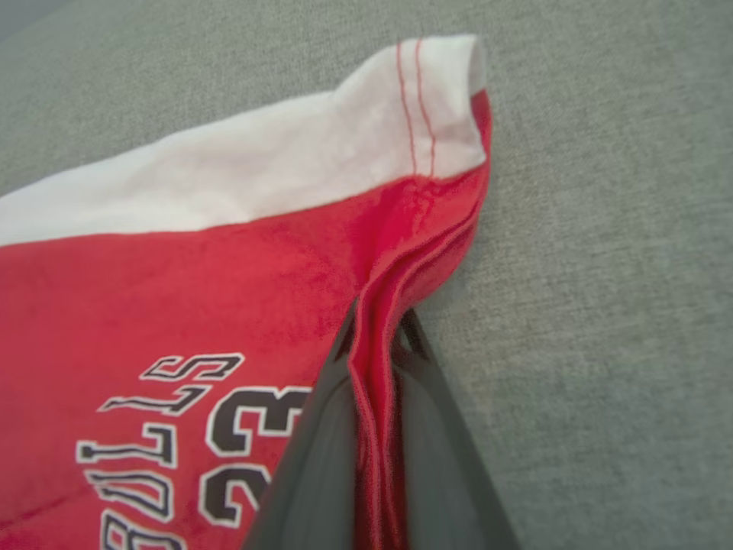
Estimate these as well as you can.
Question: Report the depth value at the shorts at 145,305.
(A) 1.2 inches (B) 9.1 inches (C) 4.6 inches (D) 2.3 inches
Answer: C

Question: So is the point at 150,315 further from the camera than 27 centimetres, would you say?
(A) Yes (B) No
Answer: B

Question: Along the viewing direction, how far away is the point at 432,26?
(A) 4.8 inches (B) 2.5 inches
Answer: A

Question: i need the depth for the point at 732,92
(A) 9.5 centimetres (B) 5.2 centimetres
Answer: A

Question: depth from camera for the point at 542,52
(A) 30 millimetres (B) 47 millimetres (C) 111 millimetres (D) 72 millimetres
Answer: C

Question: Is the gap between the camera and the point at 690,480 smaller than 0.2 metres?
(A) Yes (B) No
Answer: A

